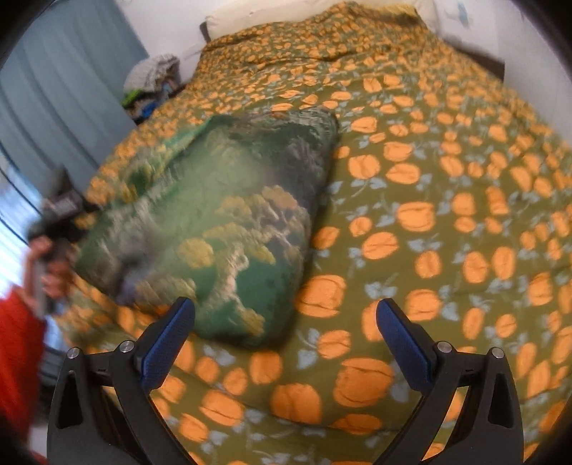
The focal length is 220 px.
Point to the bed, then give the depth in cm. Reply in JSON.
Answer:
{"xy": [446, 214], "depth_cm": 21.2}

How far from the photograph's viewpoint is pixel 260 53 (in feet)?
2.873

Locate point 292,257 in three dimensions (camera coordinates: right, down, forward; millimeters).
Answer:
(6, 19, 199)

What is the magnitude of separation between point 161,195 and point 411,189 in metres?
0.302

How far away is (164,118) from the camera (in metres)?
0.821

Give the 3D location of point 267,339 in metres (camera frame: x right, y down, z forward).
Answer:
(-0.017, 0.091, 0.180)

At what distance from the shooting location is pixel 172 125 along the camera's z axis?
69.1 centimetres

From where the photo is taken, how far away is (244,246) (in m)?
0.189

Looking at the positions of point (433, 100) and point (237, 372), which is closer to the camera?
point (237, 372)

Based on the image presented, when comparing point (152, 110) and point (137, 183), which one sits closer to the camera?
point (137, 183)

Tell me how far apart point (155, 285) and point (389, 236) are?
0.805ft

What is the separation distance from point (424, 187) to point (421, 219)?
0.052m

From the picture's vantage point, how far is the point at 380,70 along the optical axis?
47.3 centimetres

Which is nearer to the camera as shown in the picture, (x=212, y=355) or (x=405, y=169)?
(x=212, y=355)

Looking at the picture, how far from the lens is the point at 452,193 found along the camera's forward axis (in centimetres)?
22.2

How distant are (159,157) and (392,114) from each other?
1.340 feet

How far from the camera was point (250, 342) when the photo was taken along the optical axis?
178 millimetres

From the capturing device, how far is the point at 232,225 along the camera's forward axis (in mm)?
196
